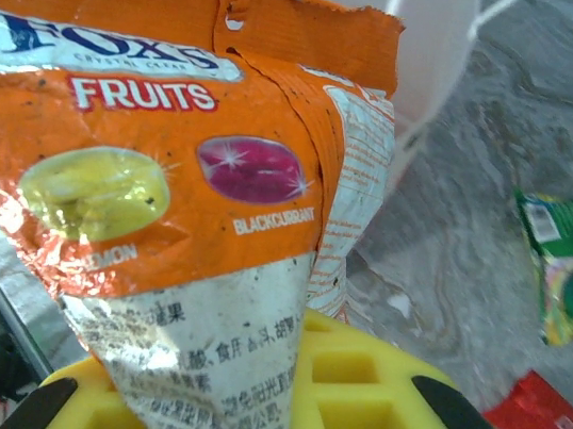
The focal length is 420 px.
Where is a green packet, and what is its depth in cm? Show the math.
Pixel: (549, 218)
Edge pixels: (546, 196), (546, 342)
Apparent span = 342 - 196 = 146 px
True span ~ 12.3 cm
Depth = focal length * true span / apparent span = 420 * 12.3 / 146 = 35.4 cm
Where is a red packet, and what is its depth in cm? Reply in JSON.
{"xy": [534, 407], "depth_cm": 29.9}
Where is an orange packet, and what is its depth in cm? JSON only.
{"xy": [132, 96], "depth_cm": 5.7}
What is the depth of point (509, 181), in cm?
41.2
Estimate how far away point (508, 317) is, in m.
0.362
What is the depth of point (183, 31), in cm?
7.6
